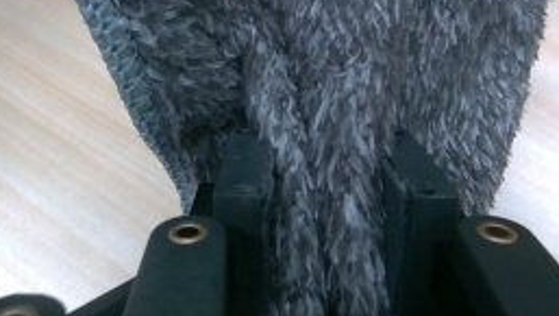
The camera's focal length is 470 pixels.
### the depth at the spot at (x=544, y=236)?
16.3 cm.

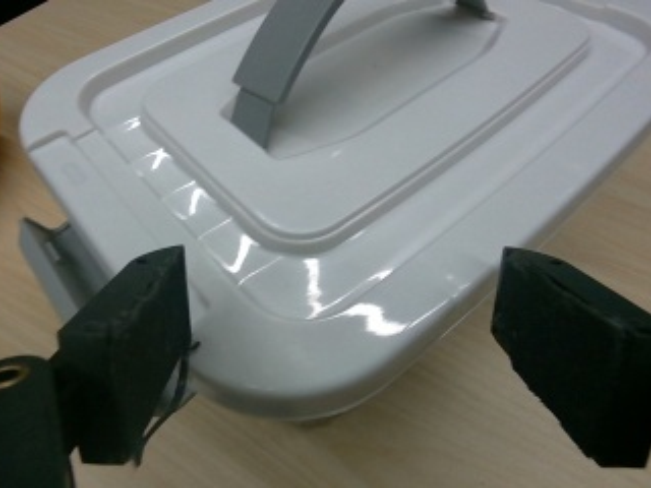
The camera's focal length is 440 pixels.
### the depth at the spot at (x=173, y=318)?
8.4 cm.

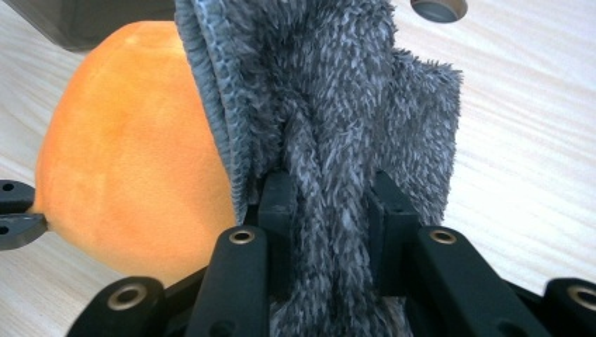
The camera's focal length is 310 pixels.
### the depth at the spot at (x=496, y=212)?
19.2 cm.

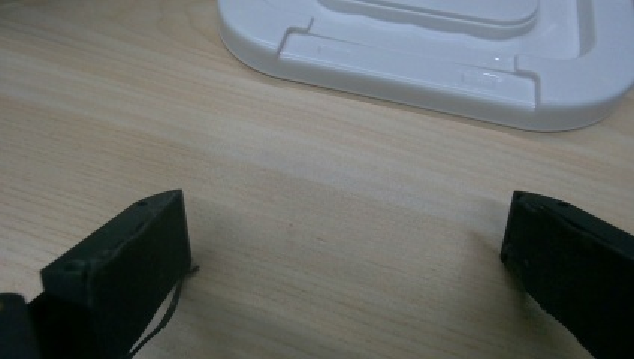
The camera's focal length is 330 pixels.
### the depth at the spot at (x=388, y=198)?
10.6 cm.

